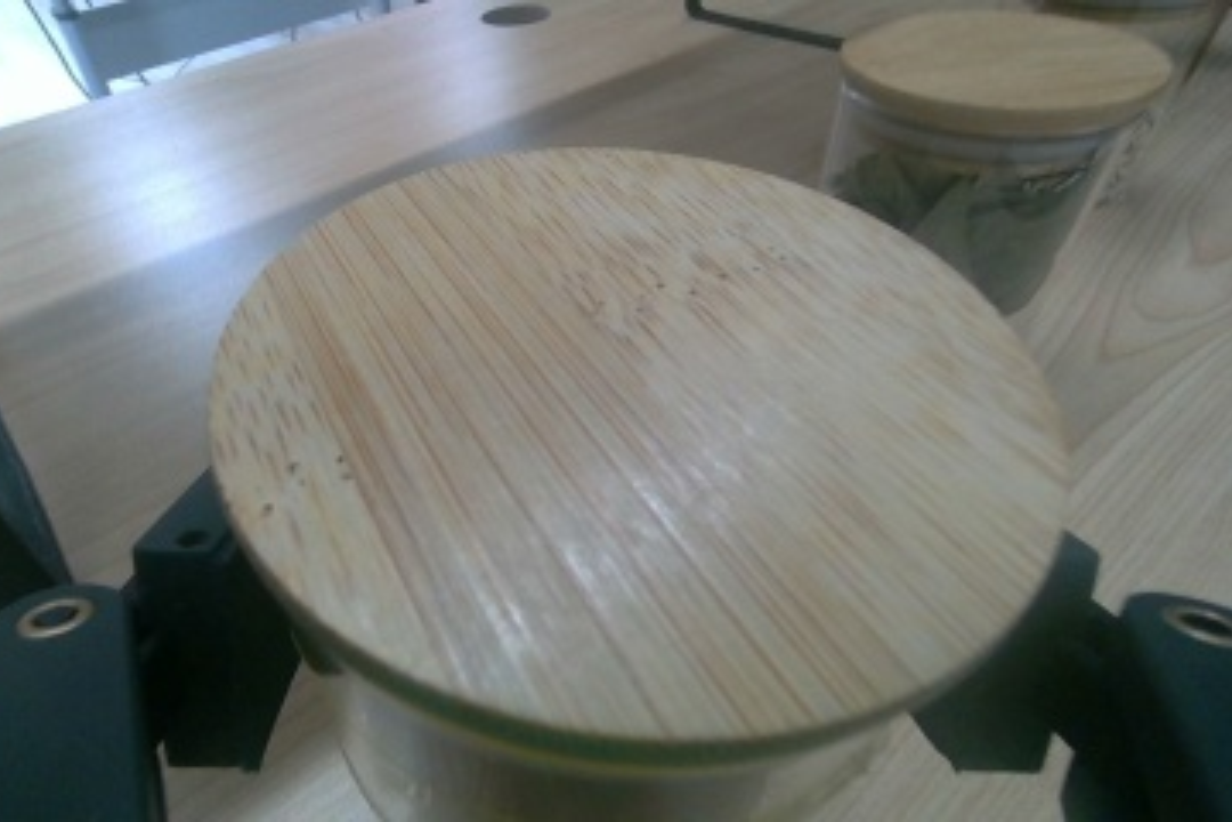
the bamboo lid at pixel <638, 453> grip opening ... 3.2 inches
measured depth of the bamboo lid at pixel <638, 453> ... 2.8 inches
